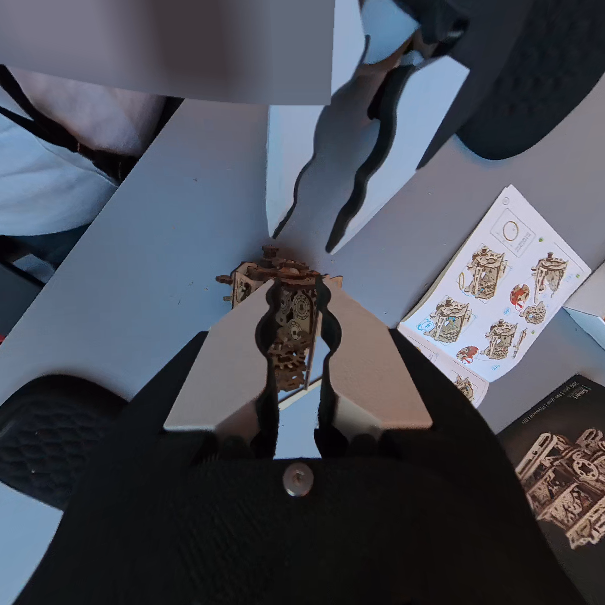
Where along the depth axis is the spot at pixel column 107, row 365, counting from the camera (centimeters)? 23
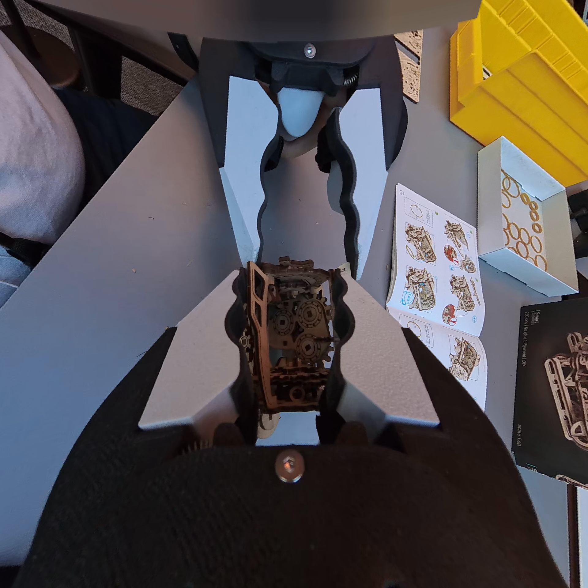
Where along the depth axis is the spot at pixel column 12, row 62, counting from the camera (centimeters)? 18
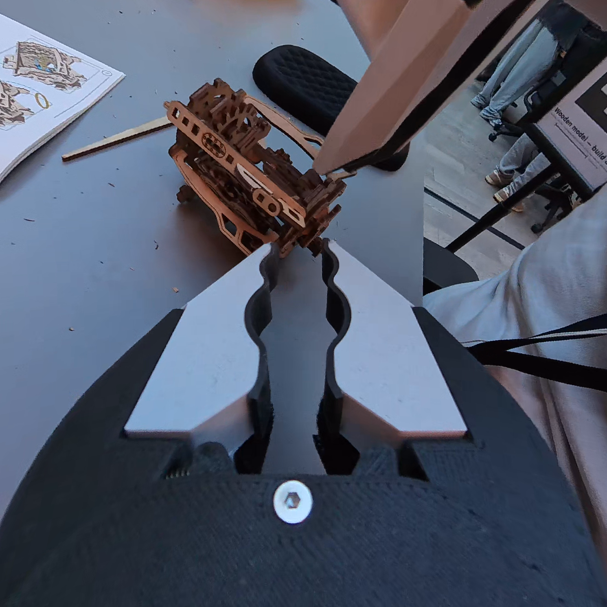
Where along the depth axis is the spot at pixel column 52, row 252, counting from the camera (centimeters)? 15
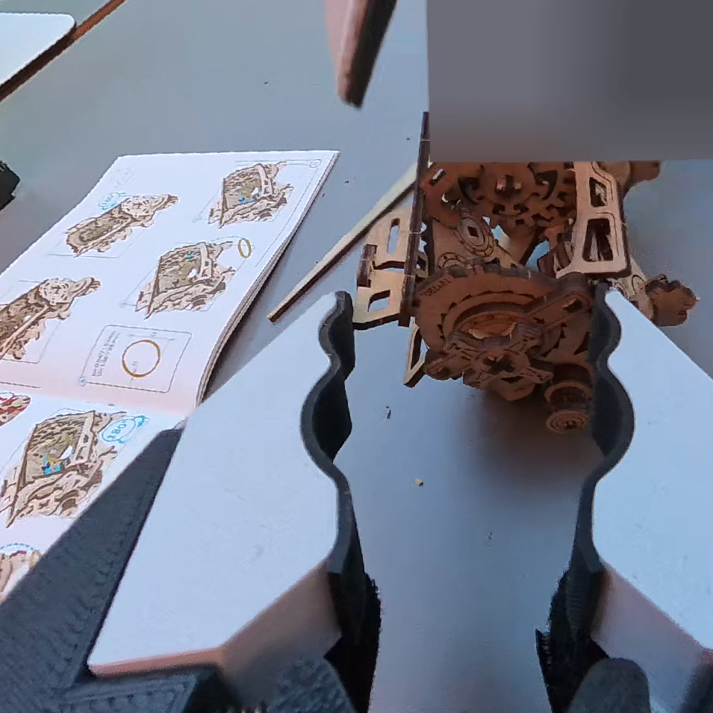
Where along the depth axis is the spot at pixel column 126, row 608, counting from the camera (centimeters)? 7
